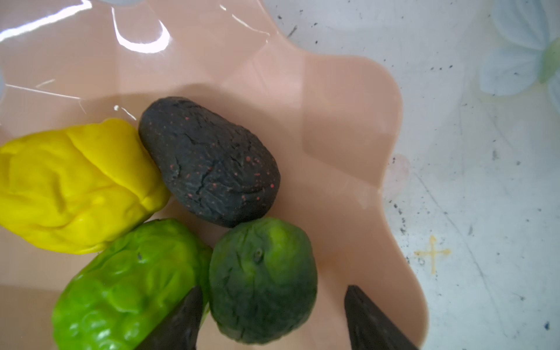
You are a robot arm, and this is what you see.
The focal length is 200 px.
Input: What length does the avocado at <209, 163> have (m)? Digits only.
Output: 0.081
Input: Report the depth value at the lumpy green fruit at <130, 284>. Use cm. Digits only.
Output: 8.2
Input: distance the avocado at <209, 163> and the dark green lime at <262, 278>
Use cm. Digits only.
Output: 5.6
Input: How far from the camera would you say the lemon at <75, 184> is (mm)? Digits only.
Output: 87
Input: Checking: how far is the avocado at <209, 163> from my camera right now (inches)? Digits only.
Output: 3.8
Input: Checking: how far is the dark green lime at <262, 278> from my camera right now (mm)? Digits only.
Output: 78
